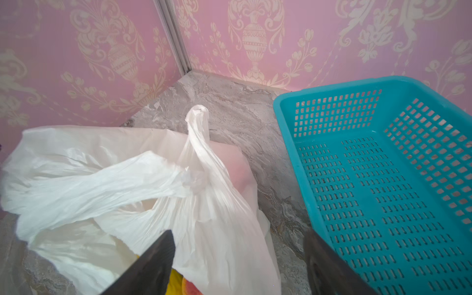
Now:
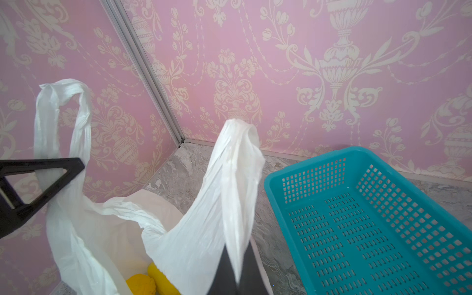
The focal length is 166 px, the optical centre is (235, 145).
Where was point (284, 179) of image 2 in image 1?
[298, 104]
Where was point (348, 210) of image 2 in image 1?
[368, 154]
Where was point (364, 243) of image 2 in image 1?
[380, 187]
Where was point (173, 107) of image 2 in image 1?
[180, 24]
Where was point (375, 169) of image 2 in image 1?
[420, 104]
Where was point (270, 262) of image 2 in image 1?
[265, 189]
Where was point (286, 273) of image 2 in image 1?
[282, 202]
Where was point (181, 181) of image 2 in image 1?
[181, 106]
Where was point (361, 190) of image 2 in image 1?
[389, 134]
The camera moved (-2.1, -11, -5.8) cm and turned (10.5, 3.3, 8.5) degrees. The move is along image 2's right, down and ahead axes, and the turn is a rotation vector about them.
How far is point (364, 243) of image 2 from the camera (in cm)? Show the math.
Same point in image 1: (380, 187)
Lens distortion: small, but non-square pixels can throw off triangulation
Depth ~ 35.5 cm
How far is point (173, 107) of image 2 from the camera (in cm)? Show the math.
Same point in image 1: (180, 24)
Lens distortion: small, but non-square pixels can throw off triangulation
Depth ~ 71.0 cm
